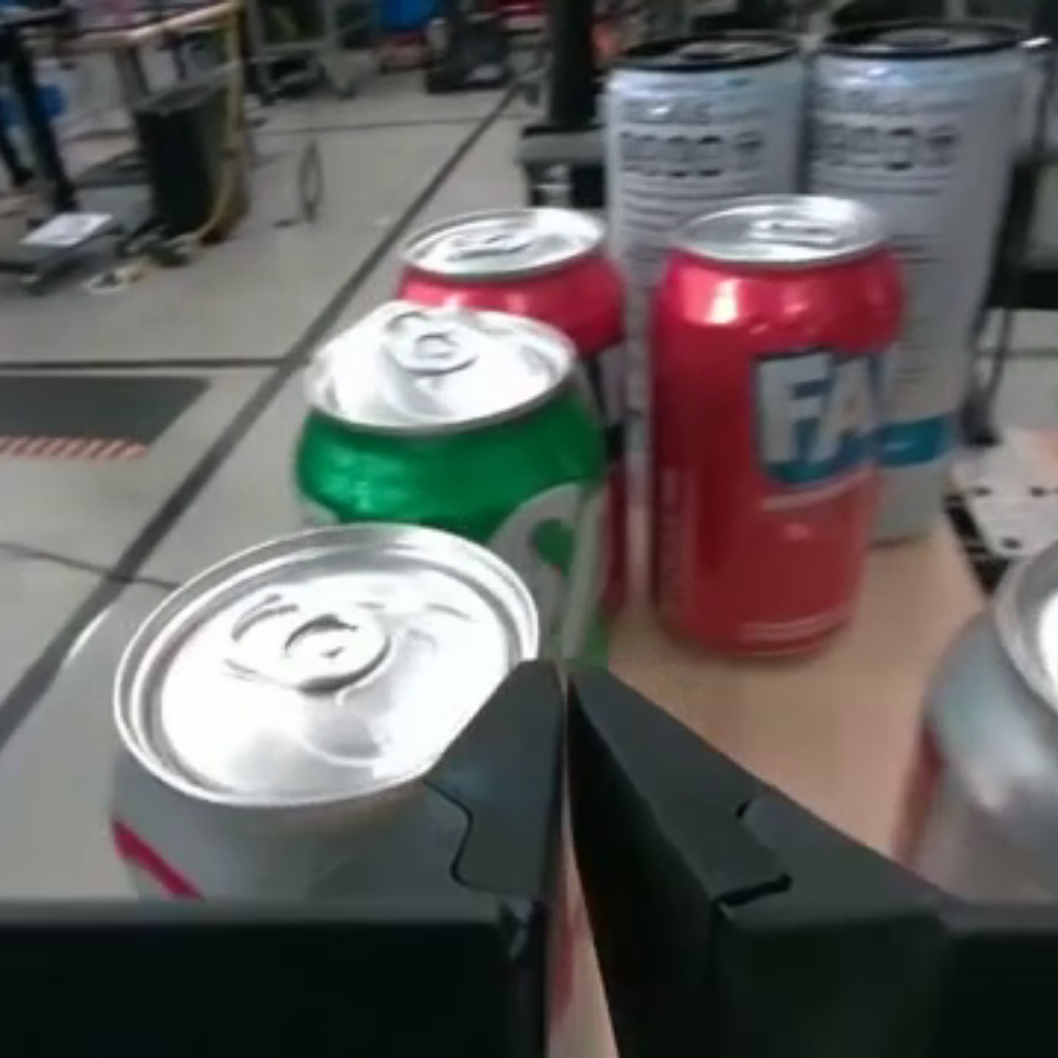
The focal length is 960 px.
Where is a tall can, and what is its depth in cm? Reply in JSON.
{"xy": [921, 83], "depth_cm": 24.5}
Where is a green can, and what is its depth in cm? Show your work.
Position in the image: (451, 442)
Endpoints: (299, 458), (603, 493)
Apparent size = √((603 - 299)² + (493 - 458)²) = 306 px
Actual size ≈ 5.9 cm
Depth = focal length × actual size / apparent size = 960 × 5.9 / 306 = 18.5 cm
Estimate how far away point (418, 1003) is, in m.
0.04
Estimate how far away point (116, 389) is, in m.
2.89
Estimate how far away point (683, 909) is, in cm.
6.5
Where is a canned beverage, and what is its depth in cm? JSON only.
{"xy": [783, 295], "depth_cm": 22.4}
